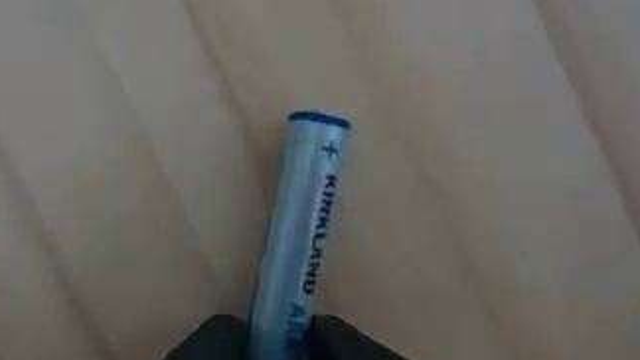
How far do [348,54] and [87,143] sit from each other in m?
0.045

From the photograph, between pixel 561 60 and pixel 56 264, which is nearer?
pixel 56 264

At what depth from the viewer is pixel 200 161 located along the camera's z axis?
103 millimetres

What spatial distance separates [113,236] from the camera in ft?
0.326

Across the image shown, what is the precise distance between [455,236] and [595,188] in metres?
0.026

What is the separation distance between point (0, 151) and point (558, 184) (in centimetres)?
9.2

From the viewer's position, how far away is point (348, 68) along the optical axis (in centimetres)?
10.9

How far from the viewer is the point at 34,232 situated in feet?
0.316

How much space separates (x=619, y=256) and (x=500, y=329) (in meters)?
0.024

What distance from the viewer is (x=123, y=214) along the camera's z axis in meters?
0.100

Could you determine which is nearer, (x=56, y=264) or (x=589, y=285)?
(x=56, y=264)

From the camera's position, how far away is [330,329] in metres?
0.098

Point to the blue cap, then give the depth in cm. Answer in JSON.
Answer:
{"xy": [319, 117], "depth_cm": 10.0}

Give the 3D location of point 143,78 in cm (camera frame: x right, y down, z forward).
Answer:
(-2.8, -1.6, 10.1)

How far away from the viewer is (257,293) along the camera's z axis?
0.099 meters

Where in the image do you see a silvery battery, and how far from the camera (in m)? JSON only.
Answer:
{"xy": [297, 238], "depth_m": 0.098}

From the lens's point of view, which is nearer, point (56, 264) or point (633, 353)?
point (56, 264)

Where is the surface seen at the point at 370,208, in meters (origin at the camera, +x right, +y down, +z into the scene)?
(0.008, 0.005, 0.109)

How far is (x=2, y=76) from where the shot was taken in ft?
0.315
